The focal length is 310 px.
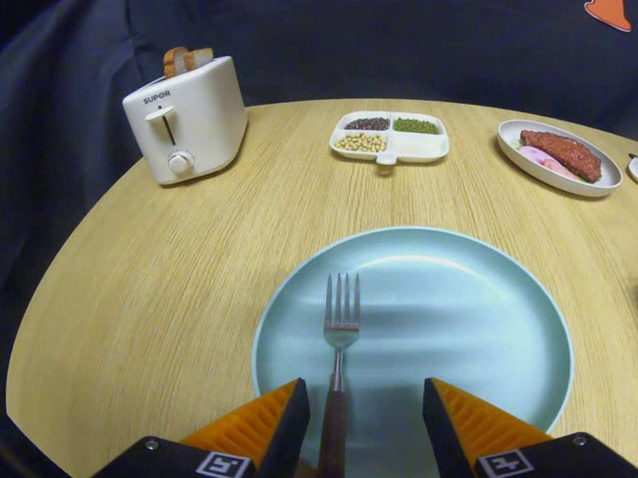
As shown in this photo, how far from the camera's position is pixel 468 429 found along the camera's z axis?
3.13 inches

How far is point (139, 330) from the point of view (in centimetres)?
22.3

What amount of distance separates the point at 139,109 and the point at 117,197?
0.178m

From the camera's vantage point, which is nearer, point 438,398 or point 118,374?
point 438,398

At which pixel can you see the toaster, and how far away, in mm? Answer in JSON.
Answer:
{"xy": [187, 119], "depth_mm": 329}

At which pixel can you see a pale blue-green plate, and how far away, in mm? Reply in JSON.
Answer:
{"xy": [452, 325], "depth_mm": 191}

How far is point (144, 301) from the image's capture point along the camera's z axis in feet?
0.810

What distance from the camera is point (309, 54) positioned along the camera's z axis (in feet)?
1.944

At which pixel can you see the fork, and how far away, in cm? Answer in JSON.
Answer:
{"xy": [333, 381], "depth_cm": 17.0}

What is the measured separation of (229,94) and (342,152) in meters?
0.205

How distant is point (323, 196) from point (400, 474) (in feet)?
0.971

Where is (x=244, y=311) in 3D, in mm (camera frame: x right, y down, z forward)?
(-60, 64, 229)

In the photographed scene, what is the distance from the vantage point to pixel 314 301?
0.216 m

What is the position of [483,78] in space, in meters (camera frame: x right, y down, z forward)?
(0.348, -0.433, 0.530)

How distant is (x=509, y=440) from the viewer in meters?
0.067

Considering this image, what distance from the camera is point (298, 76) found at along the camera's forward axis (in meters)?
0.643

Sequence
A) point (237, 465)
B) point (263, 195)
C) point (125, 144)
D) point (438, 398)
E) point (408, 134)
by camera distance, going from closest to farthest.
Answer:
point (237, 465) → point (438, 398) → point (263, 195) → point (408, 134) → point (125, 144)

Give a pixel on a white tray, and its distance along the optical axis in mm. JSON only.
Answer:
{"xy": [390, 137], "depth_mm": 382}

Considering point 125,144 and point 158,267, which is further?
point 125,144

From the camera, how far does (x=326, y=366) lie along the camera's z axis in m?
0.182

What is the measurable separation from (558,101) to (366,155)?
0.595 m
